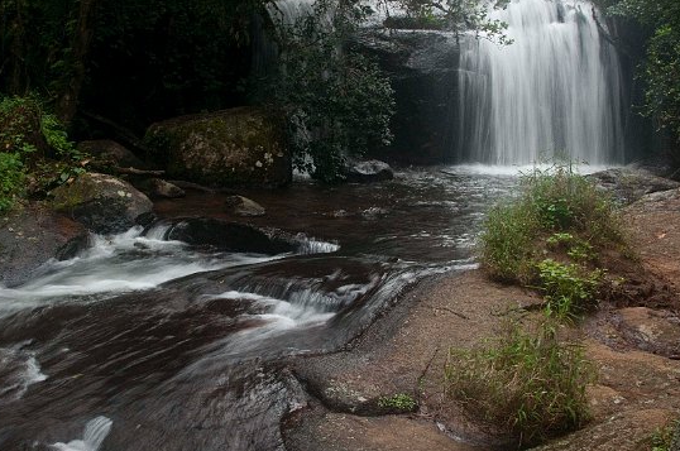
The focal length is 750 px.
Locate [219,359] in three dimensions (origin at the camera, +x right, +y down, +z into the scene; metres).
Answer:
(-0.86, 0.95, 5.30)

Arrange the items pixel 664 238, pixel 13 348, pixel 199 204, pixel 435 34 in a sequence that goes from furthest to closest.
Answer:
pixel 435 34 → pixel 199 204 → pixel 664 238 → pixel 13 348

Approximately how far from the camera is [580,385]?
4.17m

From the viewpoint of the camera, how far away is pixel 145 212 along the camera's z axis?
934 centimetres

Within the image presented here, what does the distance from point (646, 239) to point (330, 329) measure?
3481 mm

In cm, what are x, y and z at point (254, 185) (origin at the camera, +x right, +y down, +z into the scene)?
(-135, -64, 1178)

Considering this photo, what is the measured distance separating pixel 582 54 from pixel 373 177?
6878 millimetres

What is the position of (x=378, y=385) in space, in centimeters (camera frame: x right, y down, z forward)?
(23, 99, 467)

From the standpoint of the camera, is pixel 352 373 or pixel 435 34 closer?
pixel 352 373

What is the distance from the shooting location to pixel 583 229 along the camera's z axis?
22.4 feet

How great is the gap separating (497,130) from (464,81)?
131 cm

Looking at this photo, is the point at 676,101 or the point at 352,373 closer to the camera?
the point at 352,373

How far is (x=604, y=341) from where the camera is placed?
540cm

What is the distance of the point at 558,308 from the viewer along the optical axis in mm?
5730

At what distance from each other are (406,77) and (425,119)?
1021 millimetres

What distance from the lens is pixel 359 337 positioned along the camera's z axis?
5.50 metres

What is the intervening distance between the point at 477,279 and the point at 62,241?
182 inches

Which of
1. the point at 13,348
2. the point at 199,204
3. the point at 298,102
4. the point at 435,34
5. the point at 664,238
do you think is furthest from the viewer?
the point at 435,34

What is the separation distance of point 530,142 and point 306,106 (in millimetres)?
6406

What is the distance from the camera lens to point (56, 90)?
36.7ft

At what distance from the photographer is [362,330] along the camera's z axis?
5613mm

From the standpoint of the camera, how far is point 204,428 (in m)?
4.41

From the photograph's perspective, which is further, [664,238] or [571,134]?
[571,134]
